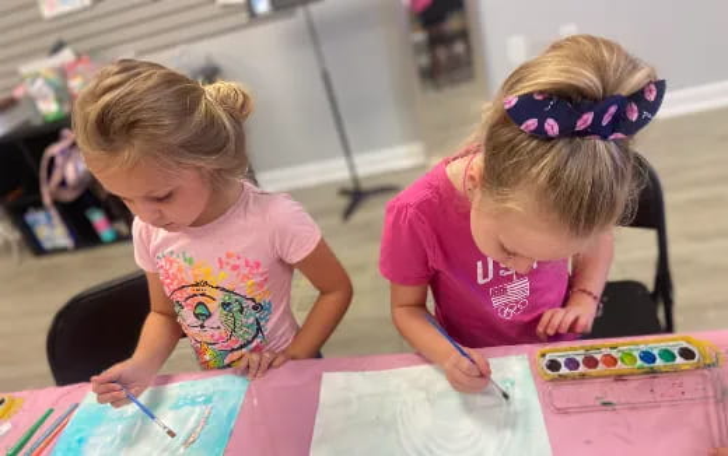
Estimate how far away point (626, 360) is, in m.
0.69
